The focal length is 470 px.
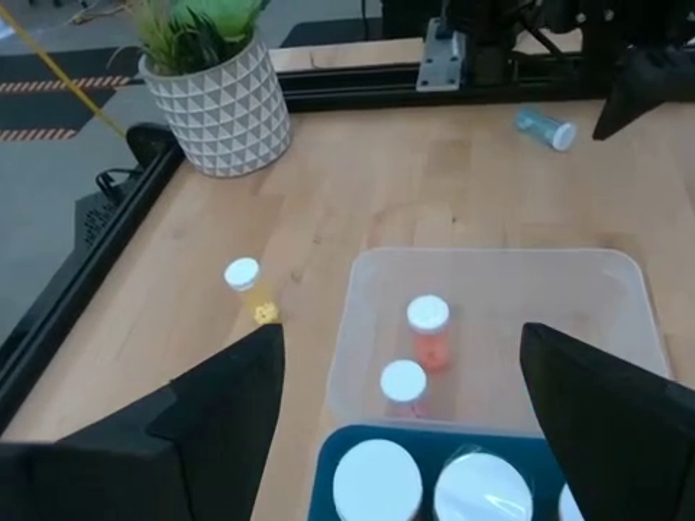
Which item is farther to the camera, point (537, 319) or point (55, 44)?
point (55, 44)

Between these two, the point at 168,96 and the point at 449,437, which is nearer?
the point at 449,437

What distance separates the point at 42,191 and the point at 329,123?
7.011 feet

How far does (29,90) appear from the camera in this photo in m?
2.966

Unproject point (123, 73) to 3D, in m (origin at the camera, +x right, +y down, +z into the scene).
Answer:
(-1.362, -1.143, 2.891)

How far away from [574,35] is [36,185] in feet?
7.900

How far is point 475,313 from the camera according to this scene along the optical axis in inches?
14.19

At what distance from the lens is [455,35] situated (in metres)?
0.605

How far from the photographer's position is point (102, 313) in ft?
1.436

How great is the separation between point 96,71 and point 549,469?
136.80 inches

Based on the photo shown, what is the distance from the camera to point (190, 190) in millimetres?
538

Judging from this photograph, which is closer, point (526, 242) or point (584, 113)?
point (526, 242)

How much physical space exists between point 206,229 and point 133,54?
3.117 metres

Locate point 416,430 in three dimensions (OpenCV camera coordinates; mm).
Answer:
(36, 90, 245)

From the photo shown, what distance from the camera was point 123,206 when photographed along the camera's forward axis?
509 millimetres

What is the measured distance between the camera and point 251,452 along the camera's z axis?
3.35 inches

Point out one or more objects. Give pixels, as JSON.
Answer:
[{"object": "clear bin", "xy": [504, 282]}]

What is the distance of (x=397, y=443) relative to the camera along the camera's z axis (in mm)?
247
